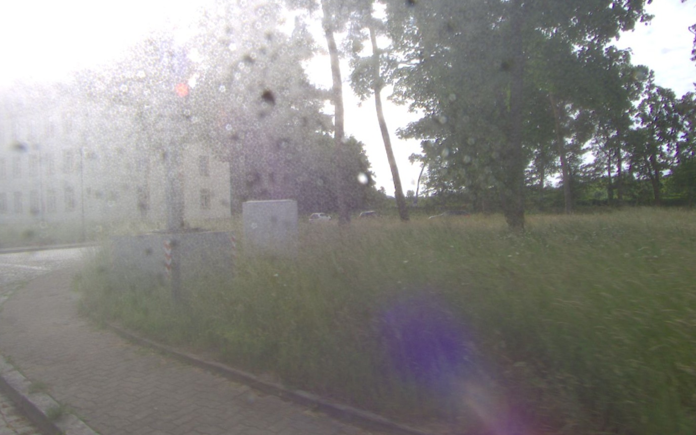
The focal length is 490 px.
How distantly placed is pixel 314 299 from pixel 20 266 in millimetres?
14064

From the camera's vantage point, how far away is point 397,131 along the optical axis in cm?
1869

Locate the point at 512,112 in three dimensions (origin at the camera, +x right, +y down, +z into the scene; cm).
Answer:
(557, -344, 1720)

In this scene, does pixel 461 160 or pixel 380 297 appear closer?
pixel 380 297

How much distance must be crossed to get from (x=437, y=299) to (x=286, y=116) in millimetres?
8229

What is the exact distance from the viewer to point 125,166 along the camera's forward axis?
4513cm

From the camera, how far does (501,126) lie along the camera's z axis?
16939 mm

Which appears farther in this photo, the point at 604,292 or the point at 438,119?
the point at 438,119

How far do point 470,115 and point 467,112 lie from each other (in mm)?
159

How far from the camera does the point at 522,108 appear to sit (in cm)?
1725

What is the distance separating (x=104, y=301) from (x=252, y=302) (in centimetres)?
274

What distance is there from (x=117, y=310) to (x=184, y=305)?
1306 millimetres

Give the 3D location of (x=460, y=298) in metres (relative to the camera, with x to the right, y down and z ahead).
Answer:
(0.91, 0.63, 4.04)

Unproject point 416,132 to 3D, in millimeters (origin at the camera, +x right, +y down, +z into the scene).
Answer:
(2475, -2949, 18165)

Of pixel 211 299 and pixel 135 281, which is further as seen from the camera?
pixel 135 281

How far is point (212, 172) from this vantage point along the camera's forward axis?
5535 cm

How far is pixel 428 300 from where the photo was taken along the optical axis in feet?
15.1

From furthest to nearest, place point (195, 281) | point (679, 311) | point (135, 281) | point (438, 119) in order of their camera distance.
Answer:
1. point (438, 119)
2. point (135, 281)
3. point (195, 281)
4. point (679, 311)

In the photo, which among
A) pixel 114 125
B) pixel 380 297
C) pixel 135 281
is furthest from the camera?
pixel 114 125

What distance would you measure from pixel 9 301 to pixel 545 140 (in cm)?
1697

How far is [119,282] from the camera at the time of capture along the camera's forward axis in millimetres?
7279

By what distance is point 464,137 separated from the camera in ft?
57.3

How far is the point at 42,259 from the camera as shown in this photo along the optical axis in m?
17.4
